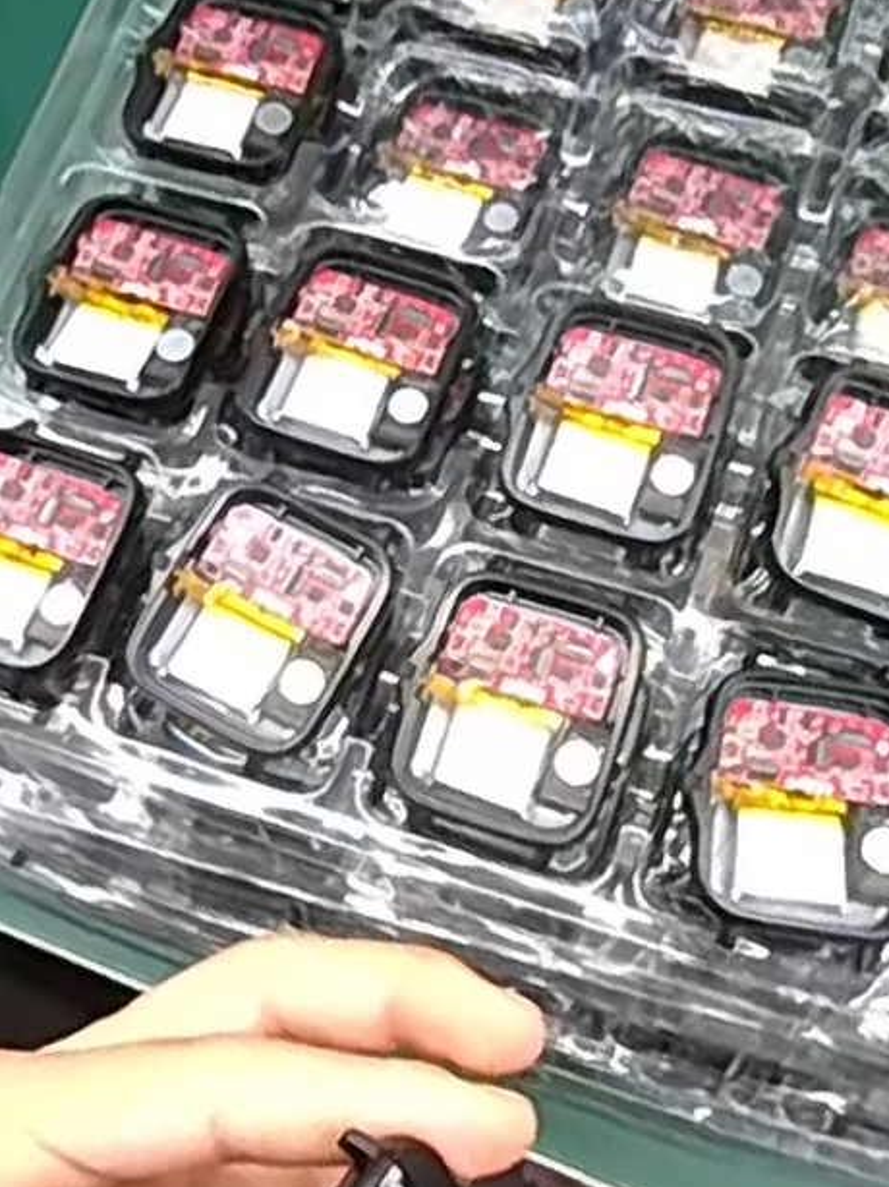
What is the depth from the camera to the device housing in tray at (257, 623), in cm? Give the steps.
Edges: (316, 522), (203, 726)
Real size across the view ≈ 4.1 cm
Size in pixels = √((316 − 203)² + (726 − 522)²) = 233 px
Focal length ≈ 1300 px
Distance from the camera = focal length × real size / size in pixels = 1300 × 4.1 / 233 = 22.9 cm
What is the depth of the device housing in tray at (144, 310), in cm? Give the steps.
Edges: (169, 211), (104, 408)
Real size across the view ≈ 4.1 cm
Size in pixels = √((169 − 104)² + (408 − 211)²) = 207 px
Distance from the camera = focal length × real size / size in pixels = 1300 × 4.1 / 207 = 25.7 cm
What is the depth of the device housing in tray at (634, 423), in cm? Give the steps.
Edges: (648, 313), (589, 529)
Real size across the view ≈ 4.1 cm
Size in pixels = √((648 − 589)² + (529 − 313)²) = 224 px
Distance from the camera = focal length × real size / size in pixels = 1300 × 4.1 / 224 = 23.8 cm
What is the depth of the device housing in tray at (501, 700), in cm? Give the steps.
Edges: (570, 604), (494, 836)
Real size across the view ≈ 4.2 cm
Size in pixels = √((570 − 494)² + (836 − 604)²) = 244 px
Distance from the camera = focal length × real size / size in pixels = 1300 × 4.2 / 244 = 22.4 cm
